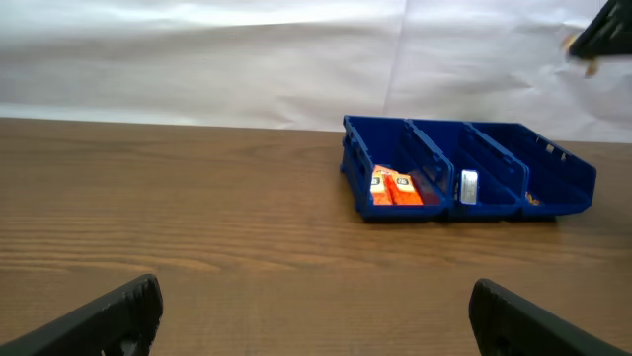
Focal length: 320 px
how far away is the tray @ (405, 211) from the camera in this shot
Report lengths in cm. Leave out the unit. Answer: 37.4
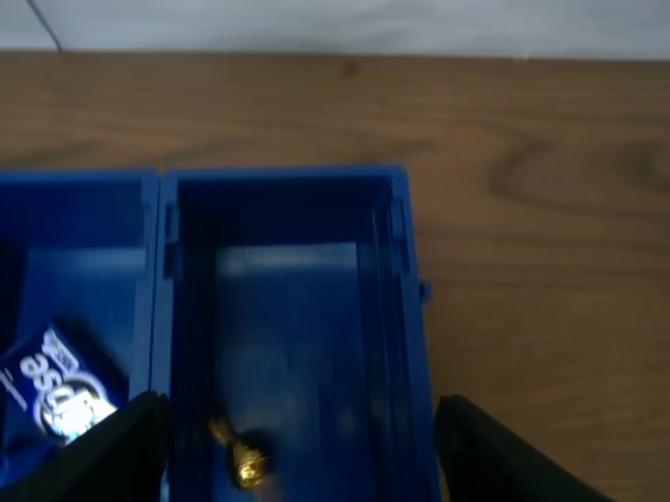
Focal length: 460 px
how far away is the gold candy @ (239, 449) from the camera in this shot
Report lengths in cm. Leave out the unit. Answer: 21.1
